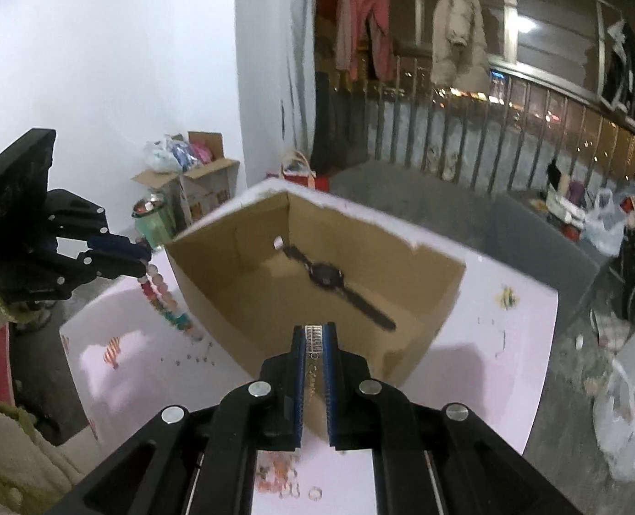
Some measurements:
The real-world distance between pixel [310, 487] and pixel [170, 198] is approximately 1480 millimetres.
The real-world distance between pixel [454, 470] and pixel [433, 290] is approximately 299 millimetres.
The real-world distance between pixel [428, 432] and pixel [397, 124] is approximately 2457 millimetres.
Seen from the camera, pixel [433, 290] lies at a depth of 328 millimetres.
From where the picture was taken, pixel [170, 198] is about 1337 millimetres away.
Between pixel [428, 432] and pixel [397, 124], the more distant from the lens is pixel [397, 124].
